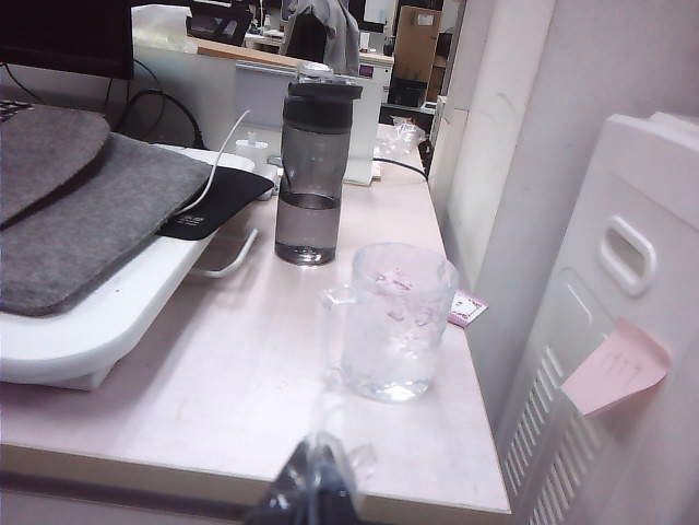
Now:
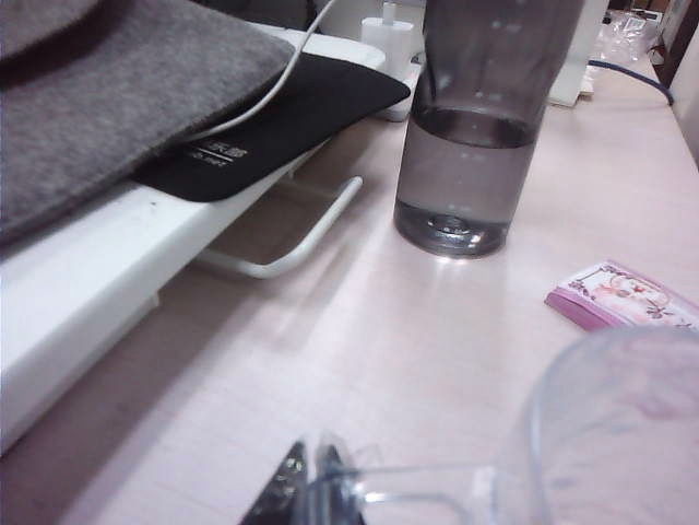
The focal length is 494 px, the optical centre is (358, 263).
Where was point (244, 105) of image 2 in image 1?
[195, 196]
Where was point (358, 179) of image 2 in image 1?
[255, 230]
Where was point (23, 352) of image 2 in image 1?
[158, 290]
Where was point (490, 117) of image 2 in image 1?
[318, 195]
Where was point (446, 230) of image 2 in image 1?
[304, 253]
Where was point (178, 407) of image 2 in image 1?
[194, 332]
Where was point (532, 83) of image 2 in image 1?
[333, 180]
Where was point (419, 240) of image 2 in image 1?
[291, 259]
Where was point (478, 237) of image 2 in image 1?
[320, 255]
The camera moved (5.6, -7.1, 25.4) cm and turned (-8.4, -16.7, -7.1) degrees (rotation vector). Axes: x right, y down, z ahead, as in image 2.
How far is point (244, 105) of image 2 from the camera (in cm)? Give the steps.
Same point in image 1: (195, 196)
Lens distortion: small
With the camera's turn undone = (195, 196) rotated by (8.4, 16.7, 7.1) degrees = (355, 114)
Parallax in x = 355 - 244 = 111 px
Pixels from centre = 355 - 358 = -3 px
Depth = (focal length * move right - pixels from centre * move ahead) / parallax = (494 * 5.6 - (-3) * 25.4) / 111 = (2766.4 - (-76.2)) / 111 = 2842.6 / 111 = 25.6 cm
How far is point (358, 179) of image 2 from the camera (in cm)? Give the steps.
Same point in image 1: (255, 230)
Lens distortion: small
With the camera's turn undone = (255, 230) rotated by (8.4, 16.7, 7.1) degrees = (409, 153)
Parallax in x = 409 - 358 = 51 px
Pixels from centre = 409 - 358 = 51 px
Depth = (focal length * move right - pixels from centre * move ahead) / parallax = (494 * 5.6 - 51 * 25.4) / 51 = (2766.4 - 1295.4) / 51 = 1471 / 51 = 28.8 cm
